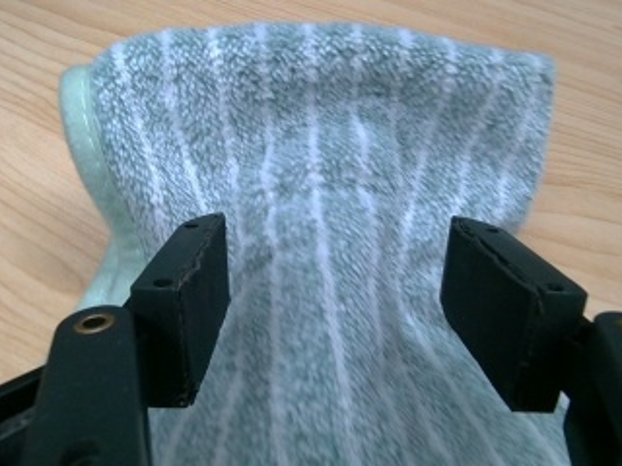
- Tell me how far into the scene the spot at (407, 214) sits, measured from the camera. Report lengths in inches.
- approximately 5.5 inches
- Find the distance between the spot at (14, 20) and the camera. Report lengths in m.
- approximately 0.201 meters
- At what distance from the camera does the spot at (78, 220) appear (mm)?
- approximately 143 millimeters
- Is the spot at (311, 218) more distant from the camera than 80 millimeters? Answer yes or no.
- yes
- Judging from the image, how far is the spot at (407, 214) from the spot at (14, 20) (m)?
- approximately 0.212 meters
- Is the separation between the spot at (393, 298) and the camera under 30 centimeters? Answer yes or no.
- yes
